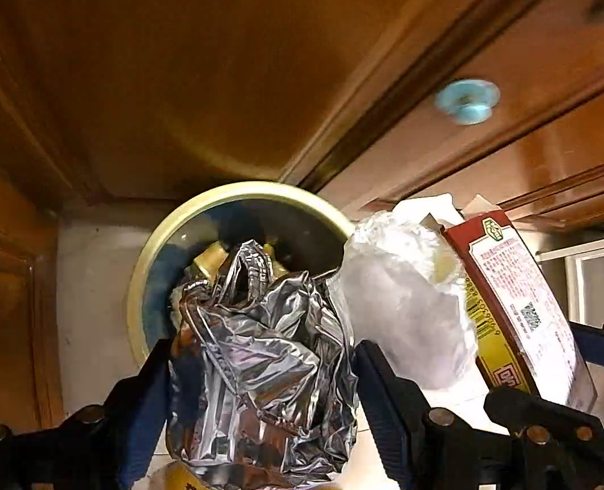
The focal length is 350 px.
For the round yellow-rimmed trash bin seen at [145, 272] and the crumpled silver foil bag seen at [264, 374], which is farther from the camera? the round yellow-rimmed trash bin
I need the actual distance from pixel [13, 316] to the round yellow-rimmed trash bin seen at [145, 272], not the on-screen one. 6.6 in
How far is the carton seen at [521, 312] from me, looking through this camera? 4.8 in
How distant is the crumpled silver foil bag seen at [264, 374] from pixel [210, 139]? 8.1 in
